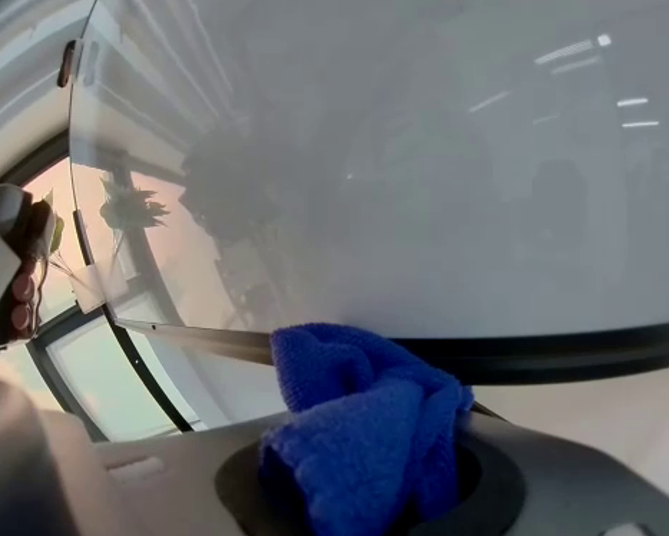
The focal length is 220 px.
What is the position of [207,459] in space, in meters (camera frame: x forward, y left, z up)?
(0.051, 0.044, -0.059)

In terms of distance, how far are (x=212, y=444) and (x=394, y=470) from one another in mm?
63

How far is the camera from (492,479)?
34mm

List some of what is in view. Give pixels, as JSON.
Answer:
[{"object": "bunched blue cloth", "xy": [361, 420]}]

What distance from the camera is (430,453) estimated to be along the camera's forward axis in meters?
0.054

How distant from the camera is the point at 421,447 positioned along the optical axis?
5.5 cm

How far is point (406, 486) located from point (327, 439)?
35mm

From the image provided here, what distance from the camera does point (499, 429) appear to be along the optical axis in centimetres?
5.2

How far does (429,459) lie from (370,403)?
0.100 ft

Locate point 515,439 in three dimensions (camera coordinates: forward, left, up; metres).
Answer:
(0.044, -0.060, -0.059)

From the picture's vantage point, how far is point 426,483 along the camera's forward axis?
47mm

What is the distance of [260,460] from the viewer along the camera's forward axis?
5.5 cm

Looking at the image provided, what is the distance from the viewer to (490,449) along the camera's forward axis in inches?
1.77

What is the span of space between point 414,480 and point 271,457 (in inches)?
1.89

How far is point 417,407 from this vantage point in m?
0.064
